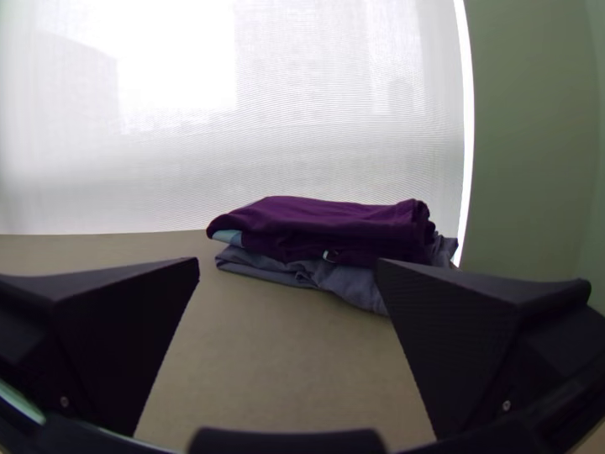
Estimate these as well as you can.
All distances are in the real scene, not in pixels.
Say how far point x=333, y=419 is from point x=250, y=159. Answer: approximately 49.8 centimetres
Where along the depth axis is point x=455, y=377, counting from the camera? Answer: approximately 6.0 centimetres
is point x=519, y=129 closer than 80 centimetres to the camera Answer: yep
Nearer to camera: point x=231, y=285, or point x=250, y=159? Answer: point x=231, y=285
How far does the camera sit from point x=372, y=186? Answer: approximately 62.9 centimetres
